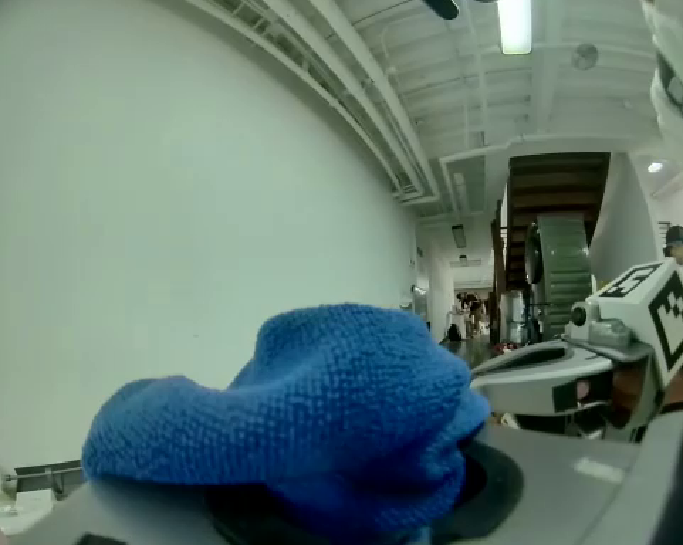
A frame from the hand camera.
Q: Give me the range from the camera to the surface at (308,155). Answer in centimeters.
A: 138.0 cm
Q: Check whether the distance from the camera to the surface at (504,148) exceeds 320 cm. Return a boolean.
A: False
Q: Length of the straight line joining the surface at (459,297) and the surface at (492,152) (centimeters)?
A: 386.6 cm
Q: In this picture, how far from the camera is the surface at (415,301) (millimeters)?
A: 2453 mm
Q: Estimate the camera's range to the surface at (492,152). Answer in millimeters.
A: 1781 mm
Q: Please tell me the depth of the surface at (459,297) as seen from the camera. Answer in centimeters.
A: 486.2 cm
